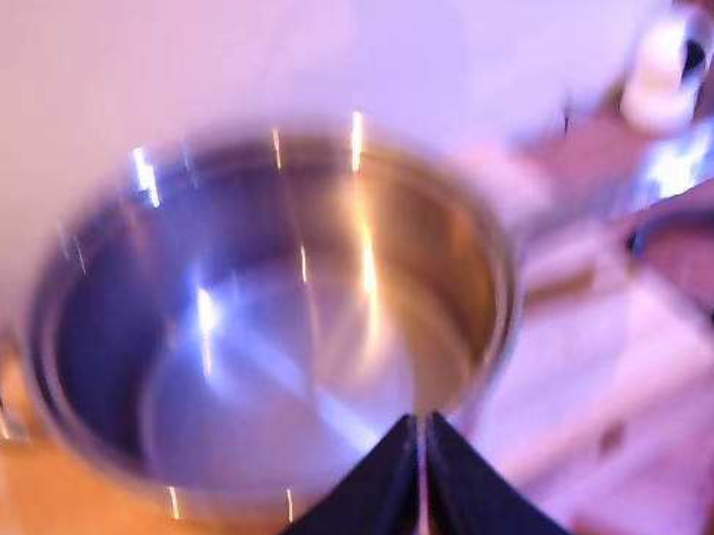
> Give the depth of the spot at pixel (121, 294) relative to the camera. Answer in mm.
I'd say 379 mm.
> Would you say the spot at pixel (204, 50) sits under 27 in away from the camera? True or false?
True.
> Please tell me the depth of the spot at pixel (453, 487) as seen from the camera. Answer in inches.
Estimated at 3.8 in.
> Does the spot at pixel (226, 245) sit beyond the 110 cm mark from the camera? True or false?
False.
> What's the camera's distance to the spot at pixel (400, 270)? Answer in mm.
Roughly 436 mm from the viewpoint.
